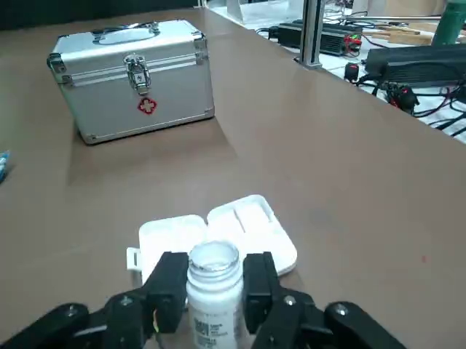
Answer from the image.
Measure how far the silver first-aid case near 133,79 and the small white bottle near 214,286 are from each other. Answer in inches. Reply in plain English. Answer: The distance separating the silver first-aid case near 133,79 and the small white bottle near 214,286 is roughly 16.9 in.
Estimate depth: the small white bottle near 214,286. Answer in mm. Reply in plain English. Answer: The range from the camera to the small white bottle near 214,286 is 120 mm.
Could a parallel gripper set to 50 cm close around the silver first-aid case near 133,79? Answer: yes
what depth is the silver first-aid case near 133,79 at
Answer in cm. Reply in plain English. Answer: The silver first-aid case near 133,79 appears at a camera distance of 46.0 cm.
